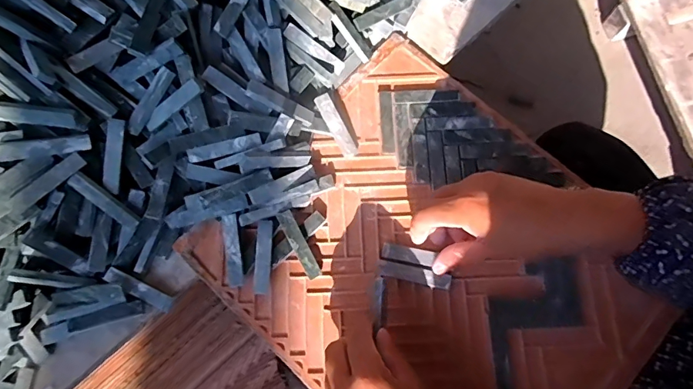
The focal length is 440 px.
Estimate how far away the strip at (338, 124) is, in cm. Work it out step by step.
Edges: (321, 94), (355, 155)
Actual span: about 6.5 cm
Span in the image = sqrt((355 - 321)^2 + (155 - 94)^2) = 70 px
Distance from the camera = focal length * actual span / span in the image = 440 * 6.5 / 70 = 40.9 cm
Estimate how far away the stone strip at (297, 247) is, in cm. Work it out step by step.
Edges: (281, 212), (315, 278)
Actual span: about 6.4 cm
Span in the image = sqrt((315 - 281)^2 + (278 - 212)^2) = 74 px
Distance from the camera = focal length * actual span / span in the image = 440 * 6.4 / 74 = 38.1 cm
